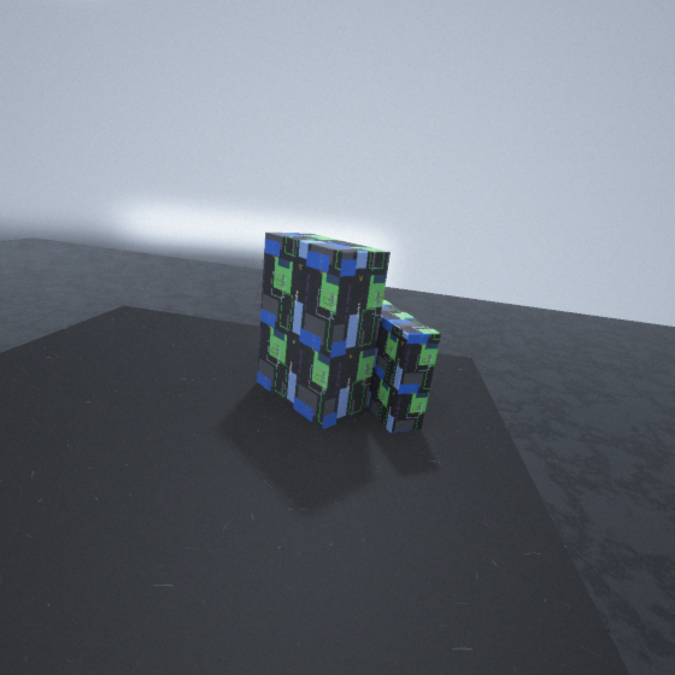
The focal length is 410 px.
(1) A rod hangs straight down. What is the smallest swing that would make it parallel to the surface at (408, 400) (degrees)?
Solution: 0°.
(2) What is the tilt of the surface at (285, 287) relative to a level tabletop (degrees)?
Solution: 90°.
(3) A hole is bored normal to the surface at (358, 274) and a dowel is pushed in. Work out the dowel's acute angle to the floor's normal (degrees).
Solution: 90°.
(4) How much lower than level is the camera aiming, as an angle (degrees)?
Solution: 19°.
